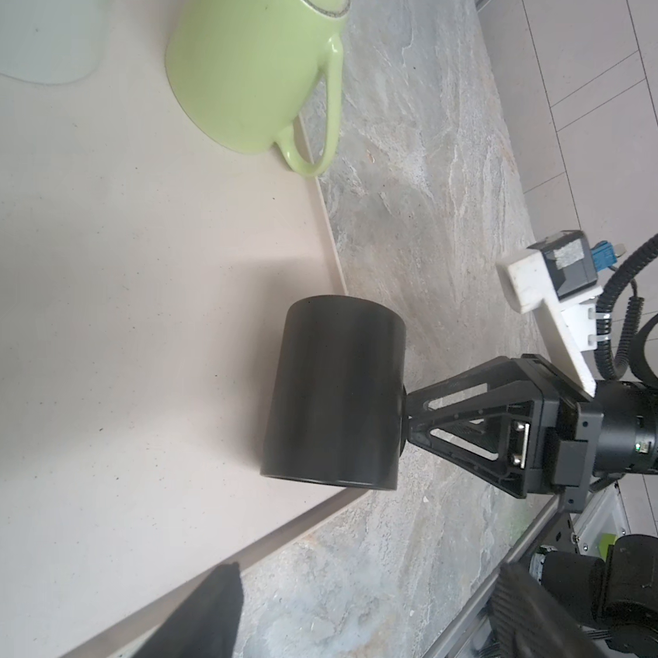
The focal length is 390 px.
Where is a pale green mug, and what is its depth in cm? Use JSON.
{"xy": [253, 49], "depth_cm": 21.4}
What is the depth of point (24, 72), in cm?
19.4
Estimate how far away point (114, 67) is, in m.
0.231
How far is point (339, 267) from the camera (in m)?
0.309
